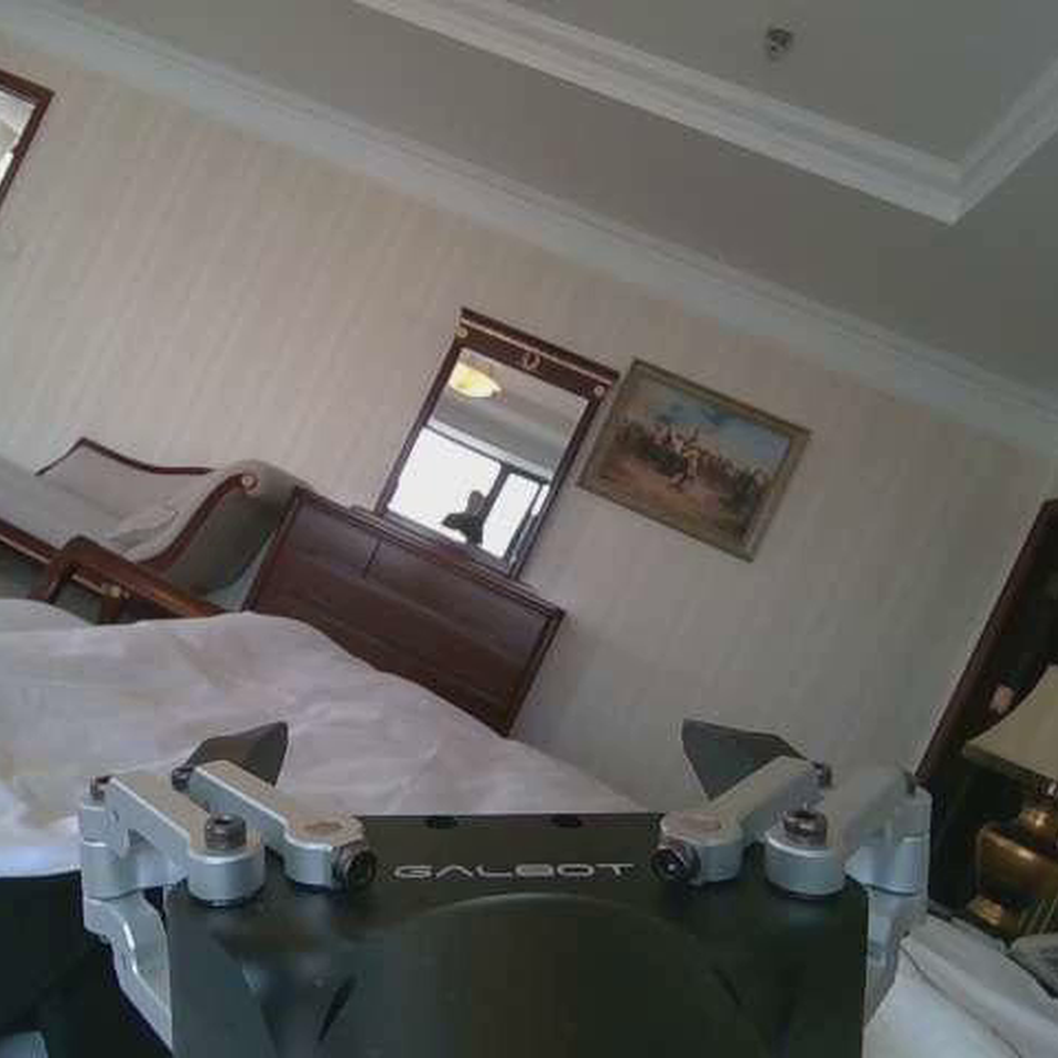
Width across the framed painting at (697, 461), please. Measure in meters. 0.780 meters
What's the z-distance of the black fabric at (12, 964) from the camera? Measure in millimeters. 397 millimeters
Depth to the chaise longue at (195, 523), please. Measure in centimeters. 314.5 centimeters
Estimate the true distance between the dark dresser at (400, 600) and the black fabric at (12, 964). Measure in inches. 113.9 inches
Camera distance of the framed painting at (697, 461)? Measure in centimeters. 363.0 centimeters
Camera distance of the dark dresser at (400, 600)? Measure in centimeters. 328.8 centimeters
